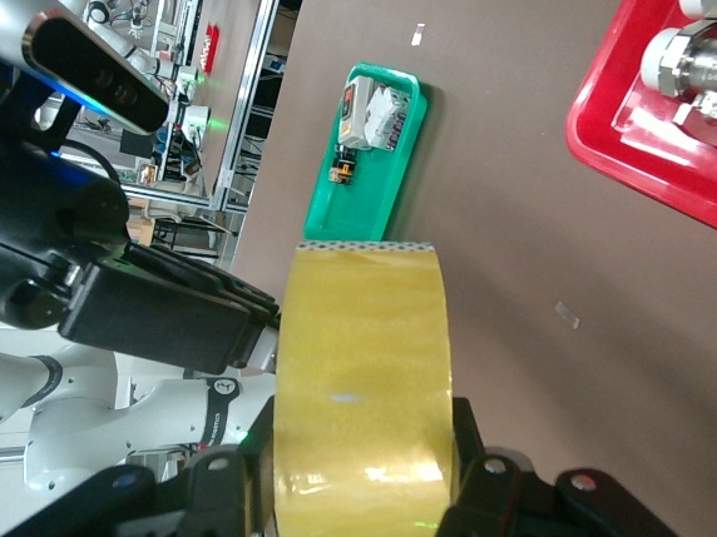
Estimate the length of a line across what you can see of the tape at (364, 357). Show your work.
Real span: about 4.8 cm
Edge pixels: (276, 394), (451, 394)
Span in the image = 451 - 276 = 175 px
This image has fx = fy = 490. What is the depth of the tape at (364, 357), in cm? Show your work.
Depth = focal length * real span / span in the image = 490 * 4.8 / 175 = 13.4 cm
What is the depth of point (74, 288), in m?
0.205
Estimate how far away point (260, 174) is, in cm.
139.4
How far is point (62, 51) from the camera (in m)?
0.187
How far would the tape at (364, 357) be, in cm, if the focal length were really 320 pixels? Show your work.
Depth = focal length * real span / span in the image = 320 * 4.8 / 175 = 8.8 cm
